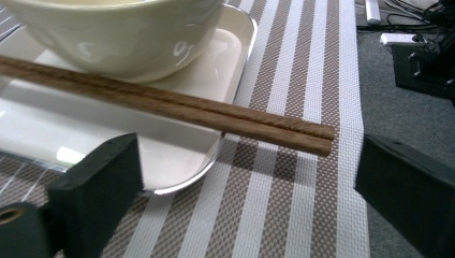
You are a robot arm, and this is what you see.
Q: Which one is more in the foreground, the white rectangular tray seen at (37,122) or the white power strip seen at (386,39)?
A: white rectangular tray
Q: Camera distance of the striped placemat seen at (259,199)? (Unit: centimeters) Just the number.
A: 11.4
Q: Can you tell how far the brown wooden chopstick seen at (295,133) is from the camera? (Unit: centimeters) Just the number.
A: 10.4
